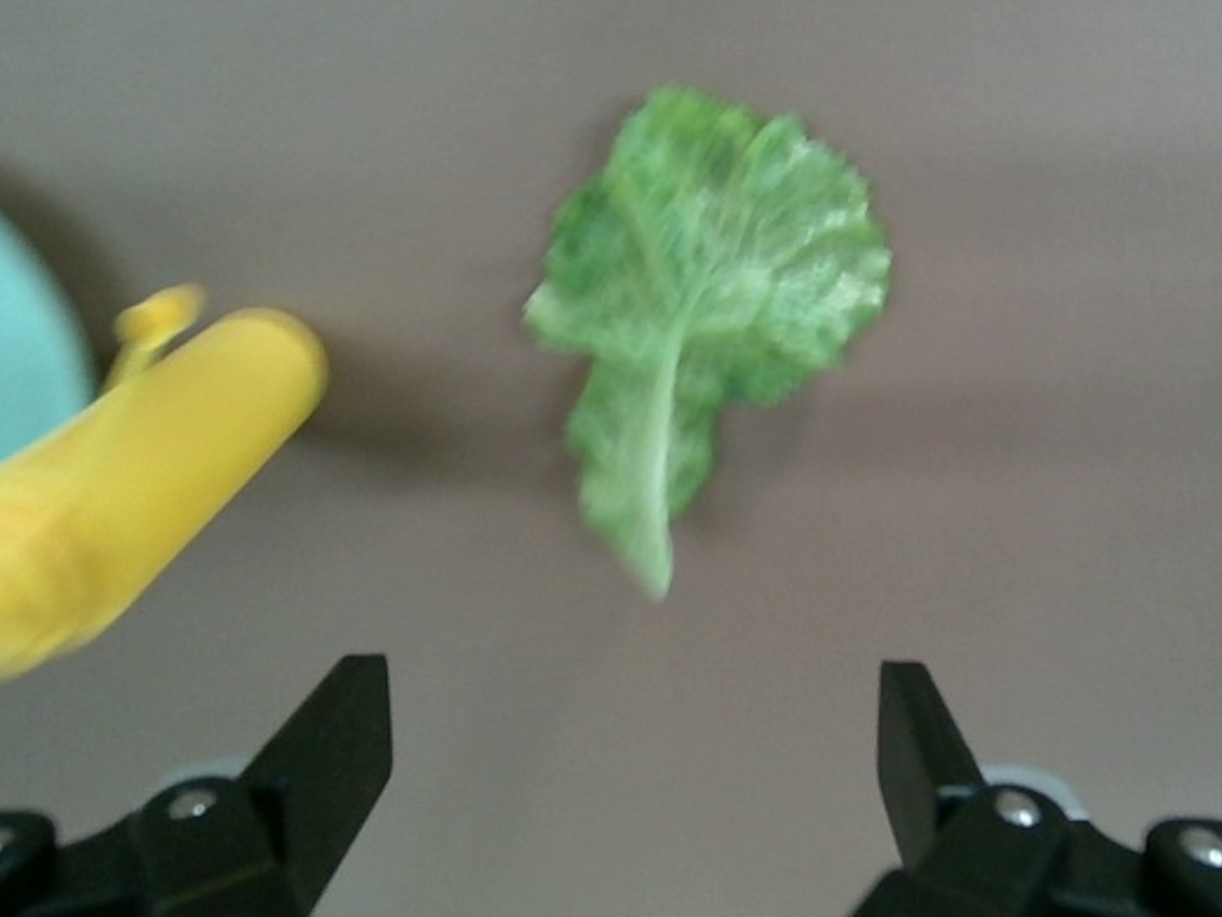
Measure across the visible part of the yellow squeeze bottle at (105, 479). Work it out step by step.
True span ≈ 4.4 cm
Endpoints: (55, 430), (179, 552)
Span in the image = √((179 − 55)² + (552 − 430)²) = 174 px
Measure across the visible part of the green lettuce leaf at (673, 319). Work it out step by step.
True span ≈ 13.9 cm
Endpoints: (574, 450), (811, 140)
Span in the image = √((811 − 574)² + (450 − 140)²) = 390 px
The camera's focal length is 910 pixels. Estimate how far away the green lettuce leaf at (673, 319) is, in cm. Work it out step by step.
Depth = focal length × true span ÷ span in the image = 910 × 13.9 ÷ 390 = 32.4 cm
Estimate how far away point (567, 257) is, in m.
0.326
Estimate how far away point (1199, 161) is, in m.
0.321
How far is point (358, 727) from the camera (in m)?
0.138
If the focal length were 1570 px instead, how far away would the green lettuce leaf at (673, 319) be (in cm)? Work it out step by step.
Depth = focal length × true span ÷ span in the image = 1570 × 13.9 ÷ 390 = 56.0 cm
